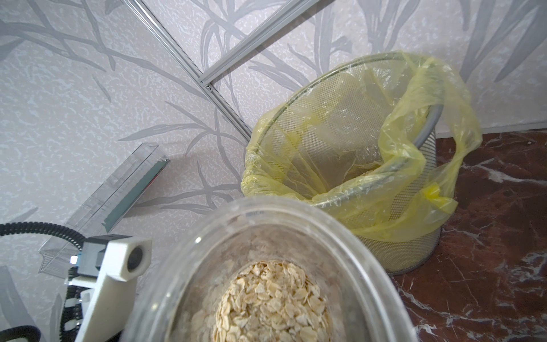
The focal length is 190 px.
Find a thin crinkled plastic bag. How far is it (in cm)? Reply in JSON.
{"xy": [333, 151], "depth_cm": 43.9}
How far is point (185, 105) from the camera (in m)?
0.711
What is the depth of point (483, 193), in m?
0.346
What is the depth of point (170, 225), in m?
0.684
